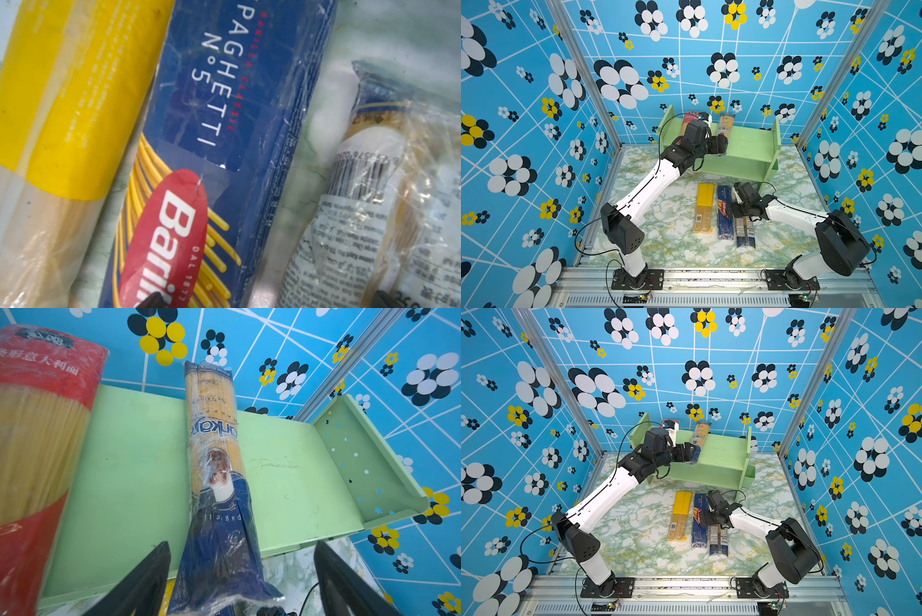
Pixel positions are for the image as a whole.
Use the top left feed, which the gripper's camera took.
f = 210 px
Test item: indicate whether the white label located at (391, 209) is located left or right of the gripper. right
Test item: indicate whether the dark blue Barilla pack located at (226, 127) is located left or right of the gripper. left
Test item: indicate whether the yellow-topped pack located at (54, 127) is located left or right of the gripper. left
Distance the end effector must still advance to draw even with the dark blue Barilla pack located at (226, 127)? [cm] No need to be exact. 3 cm
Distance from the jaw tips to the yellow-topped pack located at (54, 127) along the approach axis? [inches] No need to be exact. 2 in
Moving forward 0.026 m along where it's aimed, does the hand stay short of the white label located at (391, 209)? no
